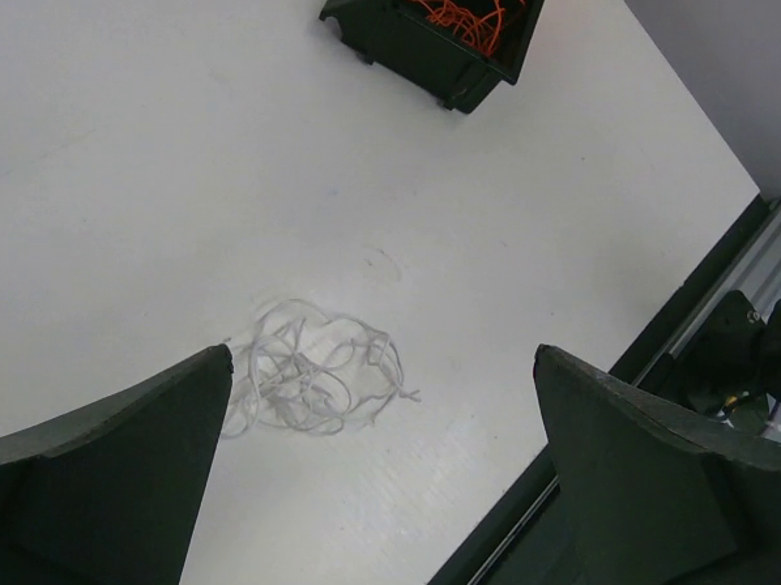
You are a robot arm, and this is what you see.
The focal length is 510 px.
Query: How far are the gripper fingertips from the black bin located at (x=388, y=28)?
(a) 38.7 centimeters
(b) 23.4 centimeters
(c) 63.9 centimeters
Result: a
